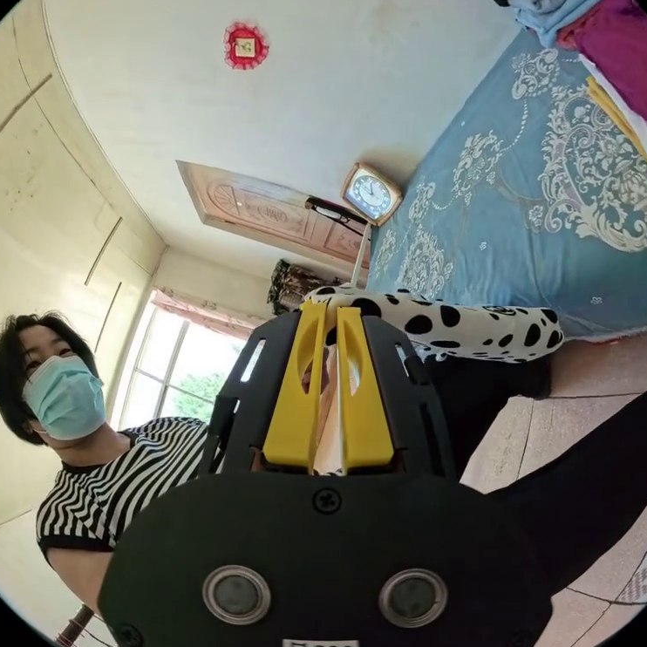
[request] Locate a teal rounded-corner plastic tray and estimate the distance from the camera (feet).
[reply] I can't answer that: there isn't a teal rounded-corner plastic tray in the photo.
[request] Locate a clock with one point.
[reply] column 369, row 194
